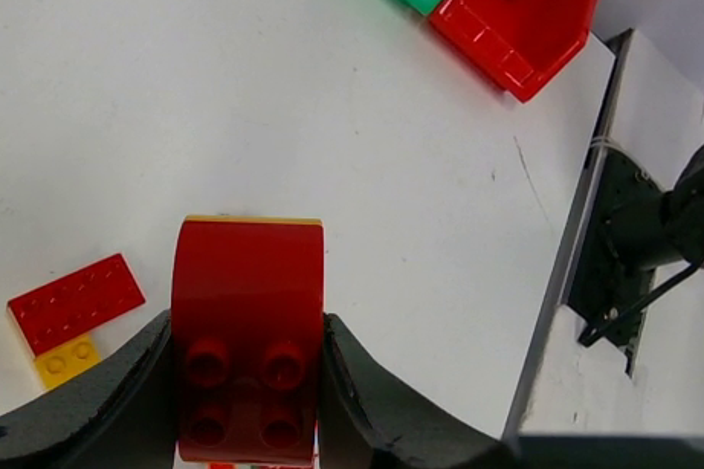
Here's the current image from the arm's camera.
Suppose the image were accidentally flipped left-to-right. On which side of centre would the red lego brick at (58,310) then be, left or right? -> Right.
Starting from the centre of the picture, which direction leads away from the red lego brick at (58,310), right or left? -> Right.
